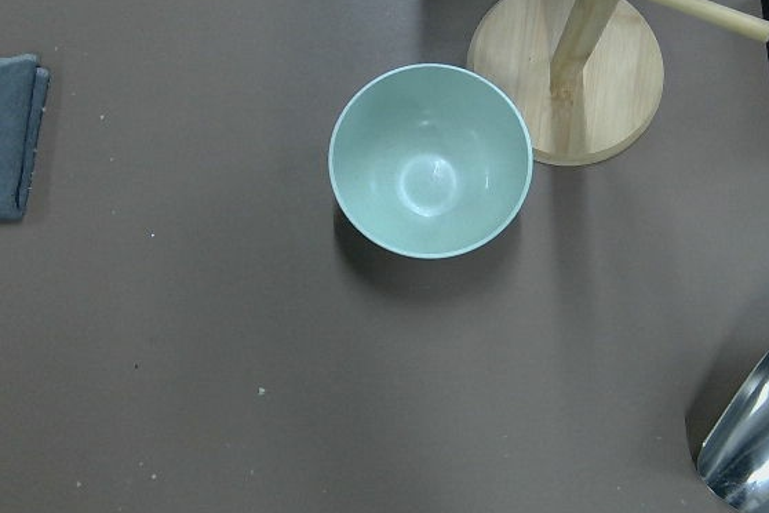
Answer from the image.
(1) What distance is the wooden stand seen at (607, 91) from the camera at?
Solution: ~48.2 cm
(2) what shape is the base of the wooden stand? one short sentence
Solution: The base is a flat, round disc.
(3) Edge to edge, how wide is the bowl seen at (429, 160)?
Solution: ~13.5 cm
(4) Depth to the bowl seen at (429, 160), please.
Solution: ~46.8 cm
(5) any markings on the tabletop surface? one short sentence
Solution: The tabletop is mostly plain with a few small, scattered, light specks.
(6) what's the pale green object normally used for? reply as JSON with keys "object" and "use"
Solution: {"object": "bowl", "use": "holding or serving food"}
